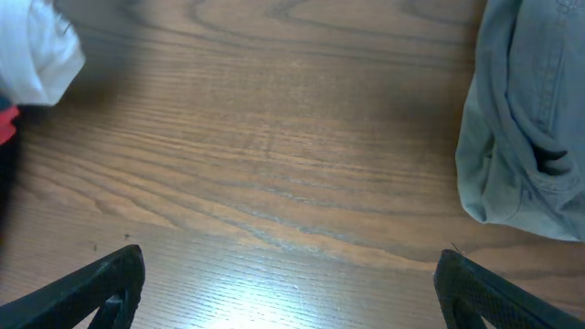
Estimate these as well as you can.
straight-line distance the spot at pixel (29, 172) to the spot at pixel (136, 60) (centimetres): 18
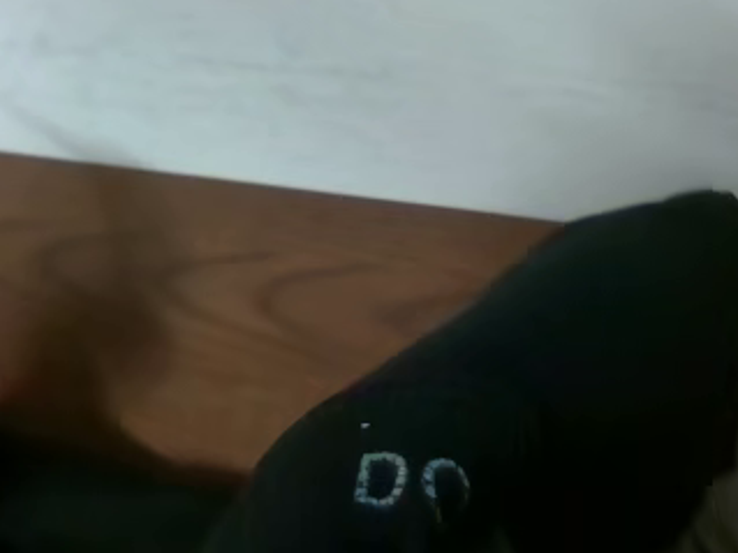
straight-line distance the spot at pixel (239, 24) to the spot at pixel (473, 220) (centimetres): 24
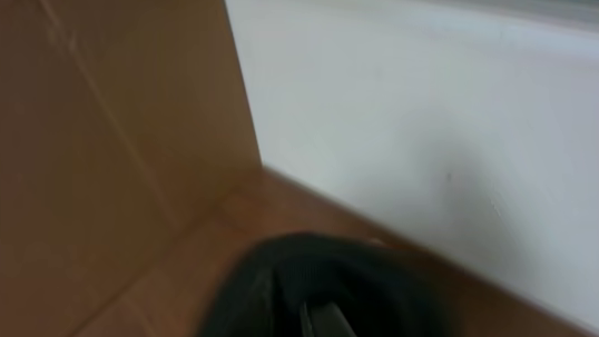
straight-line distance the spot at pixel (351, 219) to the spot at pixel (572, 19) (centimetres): 42
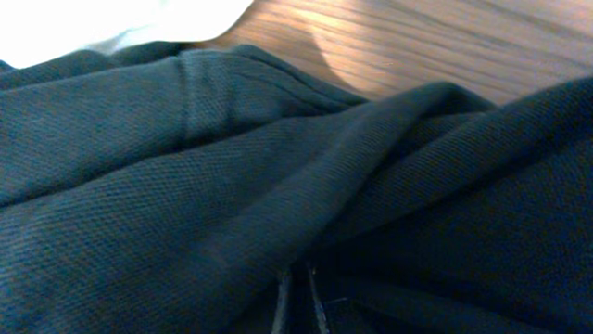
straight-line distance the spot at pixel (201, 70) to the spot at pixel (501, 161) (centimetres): 10
